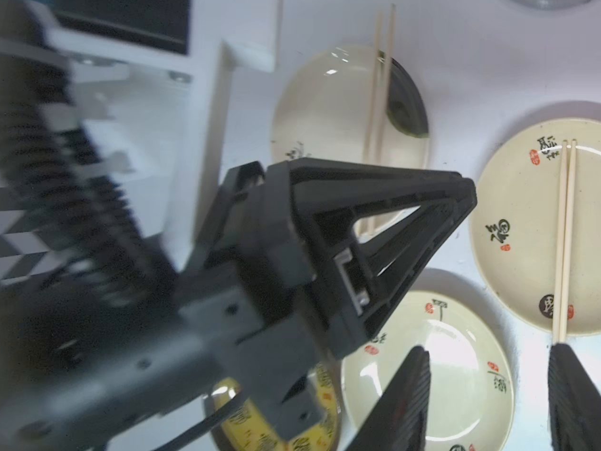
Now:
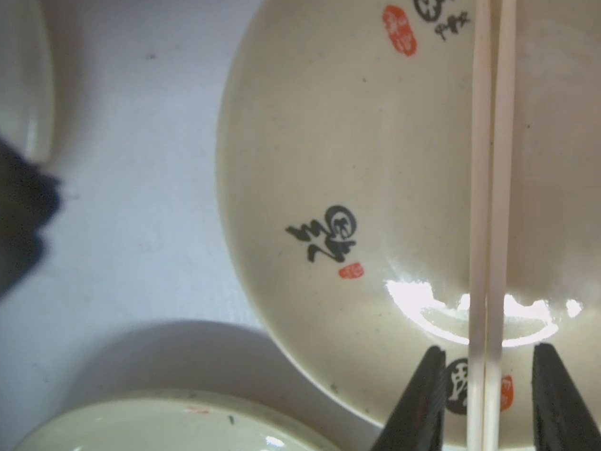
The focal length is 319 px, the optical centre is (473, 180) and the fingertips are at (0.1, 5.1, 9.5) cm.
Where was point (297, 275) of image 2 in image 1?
[486, 245]
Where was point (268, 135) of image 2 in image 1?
[485, 189]
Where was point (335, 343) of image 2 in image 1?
[498, 277]
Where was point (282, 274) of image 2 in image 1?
[482, 244]
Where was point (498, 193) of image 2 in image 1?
[567, 215]
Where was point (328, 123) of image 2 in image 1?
[505, 187]
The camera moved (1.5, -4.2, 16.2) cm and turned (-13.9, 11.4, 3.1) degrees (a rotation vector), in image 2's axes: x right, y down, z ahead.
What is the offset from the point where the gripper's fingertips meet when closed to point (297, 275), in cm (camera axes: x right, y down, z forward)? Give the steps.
In image 1: (486, 245)
Lens distortion: small
Without the rotation = (486, 245) rotated by (13.9, -11.4, -3.1) degrees = (424, 168)
Disparity in x = 424 - 297 = 127 px
Pixels from centre = 424 - 473 = -49 px
Depth = (focal length × move right - pixels from centre × move ahead) / disparity = (319 × 1.5 - (-49) × 16.2) / 127 = (478.5 - (-793.8)) / 127 = 1272.3 / 127 = 10.0 cm
Right of the camera ≈ -5.6 cm
Down from the camera ≈ 2.8 cm
Offset = (right, down, depth) - fingertips = (-5.6, 2.8, 10.0) - (0.1, 5.1, 9.5) = (-5.7, -2.3, 0.5) cm
Would closing now pinch that exact spot? no
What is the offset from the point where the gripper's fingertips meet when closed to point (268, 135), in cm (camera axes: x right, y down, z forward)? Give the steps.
In image 1: (485, 189)
Lens distortion: small
Without the rotation = (485, 189) rotated by (13.9, -11.4, -3.1) degrees = (419, 111)
Disparity in x = 419 - 268 = 151 px
Pixels from centre = 419 - 473 = -54 px
Depth = (focal length × move right - pixels from centre × move ahead) / disparity = (319 × 1.5 - (-54) × 16.2) / 151 = (478.5 - (-874.8)) / 151 = 1353.3 / 151 = 9.0 cm
Right of the camera = (x - centre x) × depth / focal length = (268 - 473) × 9.0 / 319 = -5.8 cm
Down from the camera = (y - centre y) × depth / focal length = (135 - 180) × 9.0 / 319 = -1.3 cm
Offset = (right, down, depth) - fingertips = (-5.8, -1.3, 9.0) - (0.1, 5.1, 9.5) = (-5.9, -6.4, -0.5) cm
Would closing now pinch that exact spot? no
